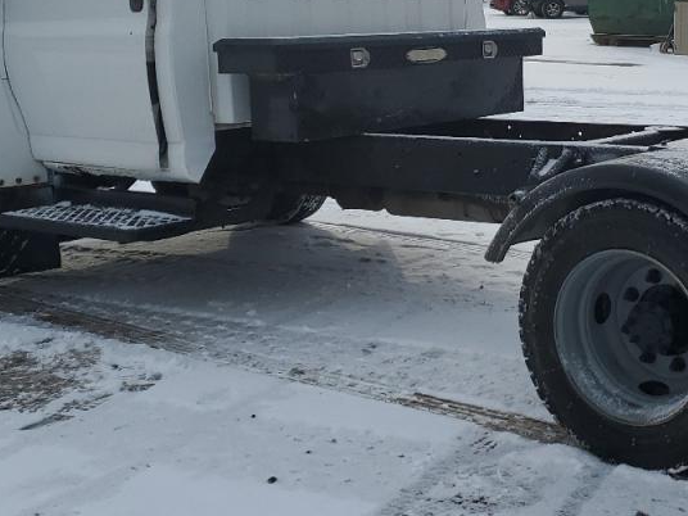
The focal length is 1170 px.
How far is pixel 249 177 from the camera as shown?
5419 mm

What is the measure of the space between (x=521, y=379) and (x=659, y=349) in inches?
37.0

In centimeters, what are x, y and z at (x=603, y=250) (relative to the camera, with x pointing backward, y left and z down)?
(-358, -80, -2)

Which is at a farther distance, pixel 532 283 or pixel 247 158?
pixel 247 158

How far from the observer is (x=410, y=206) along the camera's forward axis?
507 centimetres

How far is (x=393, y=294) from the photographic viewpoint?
5.85 meters

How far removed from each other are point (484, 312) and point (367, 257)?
4.38 feet

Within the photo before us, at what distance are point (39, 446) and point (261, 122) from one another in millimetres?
1496

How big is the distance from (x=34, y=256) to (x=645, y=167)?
3677mm

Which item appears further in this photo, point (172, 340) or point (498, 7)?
point (498, 7)

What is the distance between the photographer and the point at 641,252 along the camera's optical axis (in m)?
3.45

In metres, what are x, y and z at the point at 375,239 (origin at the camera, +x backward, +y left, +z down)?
(-7.12, -0.19, -0.11)

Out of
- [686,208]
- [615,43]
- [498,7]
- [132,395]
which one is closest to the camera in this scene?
[686,208]

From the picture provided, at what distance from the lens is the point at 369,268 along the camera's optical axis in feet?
20.9

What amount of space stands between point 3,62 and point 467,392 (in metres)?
2.89

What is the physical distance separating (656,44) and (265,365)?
1812cm

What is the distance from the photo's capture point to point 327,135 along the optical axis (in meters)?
4.92

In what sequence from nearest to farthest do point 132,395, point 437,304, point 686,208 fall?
point 686,208
point 132,395
point 437,304

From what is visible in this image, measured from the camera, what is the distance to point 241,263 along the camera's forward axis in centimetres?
667

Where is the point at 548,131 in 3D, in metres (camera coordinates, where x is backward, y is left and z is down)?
(-5.74, -1.01, -0.63)

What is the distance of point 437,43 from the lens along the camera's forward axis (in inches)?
205

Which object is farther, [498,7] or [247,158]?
[498,7]

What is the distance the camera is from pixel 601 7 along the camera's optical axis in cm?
2176
